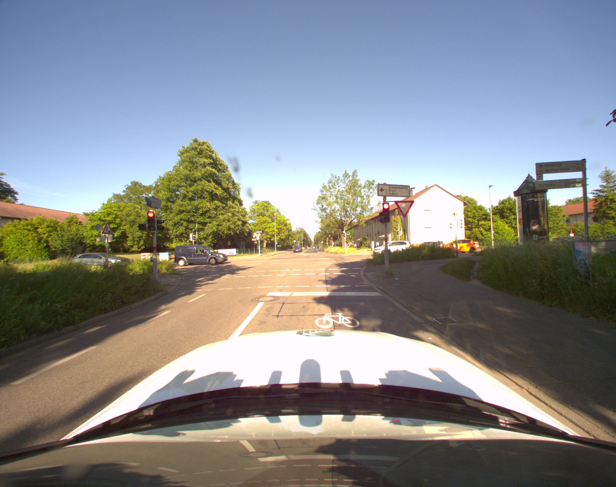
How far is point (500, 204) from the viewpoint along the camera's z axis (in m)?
34.8

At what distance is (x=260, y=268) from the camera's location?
15.0m

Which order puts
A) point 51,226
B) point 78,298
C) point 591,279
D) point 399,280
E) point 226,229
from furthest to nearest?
point 51,226 → point 226,229 → point 399,280 → point 78,298 → point 591,279

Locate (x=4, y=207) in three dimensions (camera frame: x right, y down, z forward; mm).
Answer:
(-50346, -5602, 37665)

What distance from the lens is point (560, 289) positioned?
4.85 meters

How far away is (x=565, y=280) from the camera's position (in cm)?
472

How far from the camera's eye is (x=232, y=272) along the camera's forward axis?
528 inches

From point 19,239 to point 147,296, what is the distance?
3955cm

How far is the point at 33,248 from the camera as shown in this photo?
3000 centimetres

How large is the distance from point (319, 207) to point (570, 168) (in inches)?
1370

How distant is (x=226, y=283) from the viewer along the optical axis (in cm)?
953

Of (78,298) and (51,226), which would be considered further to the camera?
(51,226)

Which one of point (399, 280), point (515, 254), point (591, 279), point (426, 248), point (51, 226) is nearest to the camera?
point (591, 279)

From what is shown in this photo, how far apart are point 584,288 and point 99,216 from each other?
1778 inches

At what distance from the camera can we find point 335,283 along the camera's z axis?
8.71 metres

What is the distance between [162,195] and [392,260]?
27911 mm

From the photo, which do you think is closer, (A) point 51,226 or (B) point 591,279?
(B) point 591,279

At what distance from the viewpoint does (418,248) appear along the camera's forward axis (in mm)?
14815

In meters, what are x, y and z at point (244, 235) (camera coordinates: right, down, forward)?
(-9.98, -0.99, 33.75)

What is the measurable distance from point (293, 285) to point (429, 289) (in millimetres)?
4429

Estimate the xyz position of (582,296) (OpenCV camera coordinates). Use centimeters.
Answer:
(513, 102, 438)

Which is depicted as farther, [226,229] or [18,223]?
[18,223]

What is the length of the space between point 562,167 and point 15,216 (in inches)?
2434
